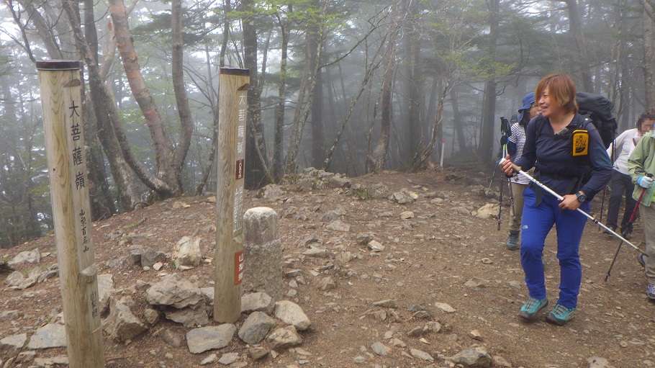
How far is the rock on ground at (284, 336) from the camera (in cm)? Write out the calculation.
Edges: (267, 342), (299, 334)
True size ~ 26.2 cm
Size in the image = sqrt((299 - 267)**2 + (342 - 334)**2) = 33 px
Focal length ~ 440 px
Depth = focal length * true size / size in the image = 440 * 26.2 / 33 = 349.3 cm
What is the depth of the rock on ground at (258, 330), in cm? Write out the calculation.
Edges: (267, 314), (243, 341)
True size ~ 29.1 cm
Size in the image = sqrt((267 - 243)**2 + (341 - 314)**2) = 36 px
Depth = focal length * true size / size in the image = 440 * 29.1 / 36 = 355.7 cm
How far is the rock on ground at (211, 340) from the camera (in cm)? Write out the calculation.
Edges: (186, 340), (236, 330)
True size ~ 40.2 cm
Size in the image = sqrt((236 - 186)**2 + (340 - 330)**2) = 51 px
Depth = focal length * true size / size in the image = 440 * 40.2 / 51 = 346.8 cm
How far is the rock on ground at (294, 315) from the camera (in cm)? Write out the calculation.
Edges: (274, 304), (311, 325)
True size ~ 35.8 cm
Size in the image = sqrt((311 - 274)**2 + (325 - 304)**2) = 43 px
Depth = focal length * true size / size in the image = 440 * 35.8 / 43 = 366.3 cm
